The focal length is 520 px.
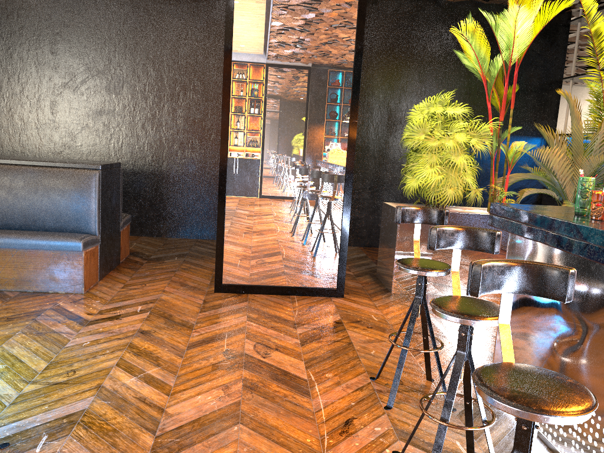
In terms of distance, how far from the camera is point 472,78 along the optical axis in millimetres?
7646

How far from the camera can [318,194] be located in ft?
16.3

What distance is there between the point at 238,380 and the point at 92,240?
242 centimetres

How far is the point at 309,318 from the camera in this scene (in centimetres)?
441

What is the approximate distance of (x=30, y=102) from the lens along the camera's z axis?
23.6 feet

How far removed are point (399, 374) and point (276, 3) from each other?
3.39 m

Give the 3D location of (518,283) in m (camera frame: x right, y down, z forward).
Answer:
(0.68, 0.18, 1.65)

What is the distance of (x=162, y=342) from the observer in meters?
3.68

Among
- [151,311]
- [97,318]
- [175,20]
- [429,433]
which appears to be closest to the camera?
[429,433]

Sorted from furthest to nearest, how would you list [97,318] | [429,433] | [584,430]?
1. [97,318]
2. [429,433]
3. [584,430]

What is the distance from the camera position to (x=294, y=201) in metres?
4.95

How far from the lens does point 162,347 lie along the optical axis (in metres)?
3.61

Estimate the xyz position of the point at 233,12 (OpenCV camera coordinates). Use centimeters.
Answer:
(-61, -189, 462)

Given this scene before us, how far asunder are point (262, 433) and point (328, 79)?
3.27 meters

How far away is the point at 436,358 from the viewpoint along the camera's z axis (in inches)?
118

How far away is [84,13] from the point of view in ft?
23.2

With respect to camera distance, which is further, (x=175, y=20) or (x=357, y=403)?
(x=175, y=20)

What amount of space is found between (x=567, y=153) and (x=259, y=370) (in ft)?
14.3

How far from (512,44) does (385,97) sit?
2647 mm

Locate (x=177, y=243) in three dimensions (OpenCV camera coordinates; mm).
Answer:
(-1724, 240, 7227)

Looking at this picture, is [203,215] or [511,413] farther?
[203,215]

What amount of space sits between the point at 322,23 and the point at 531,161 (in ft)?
15.3

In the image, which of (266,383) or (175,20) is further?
(175,20)
